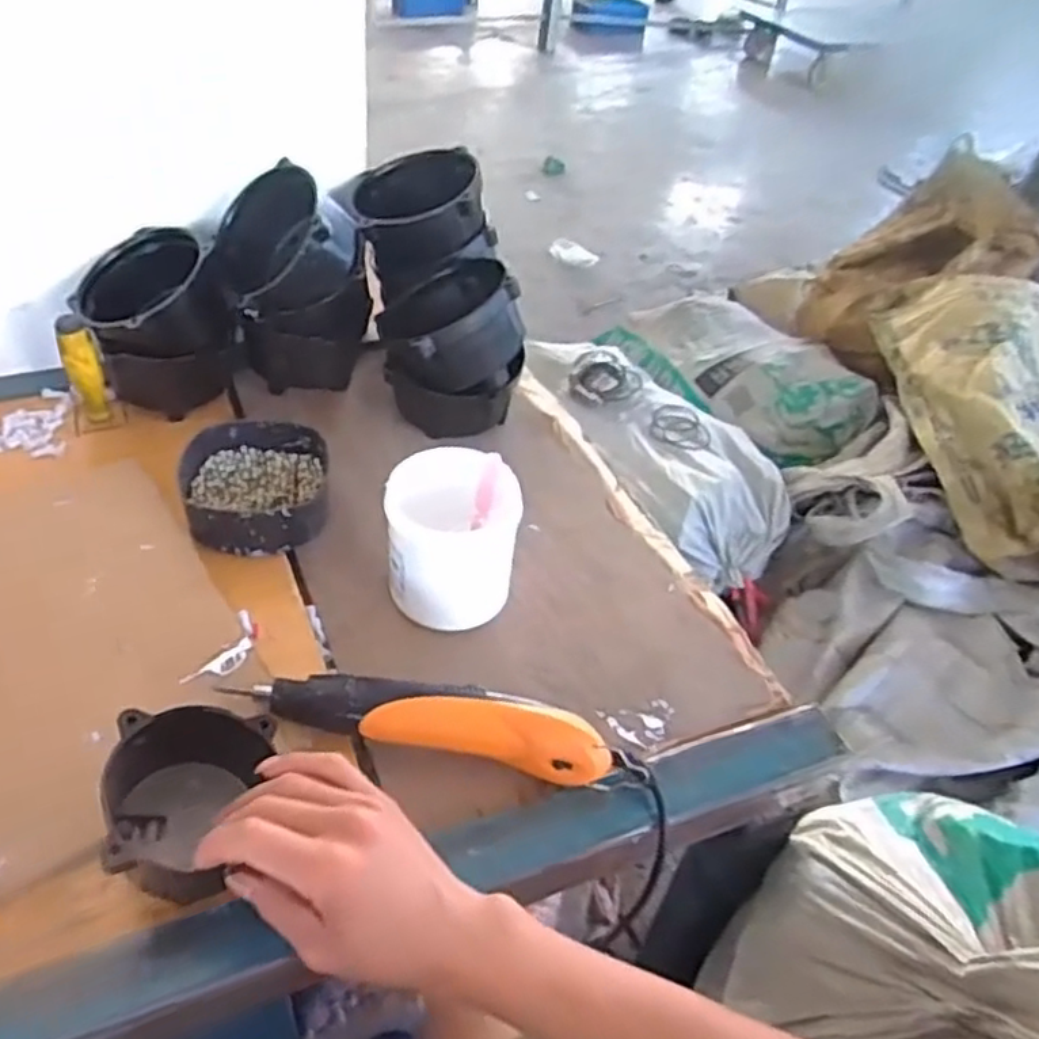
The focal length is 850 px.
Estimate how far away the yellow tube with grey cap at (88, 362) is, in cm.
78.0
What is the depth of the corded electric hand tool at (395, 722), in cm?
56.0
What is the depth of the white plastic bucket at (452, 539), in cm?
63.8
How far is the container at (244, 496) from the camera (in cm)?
71.5
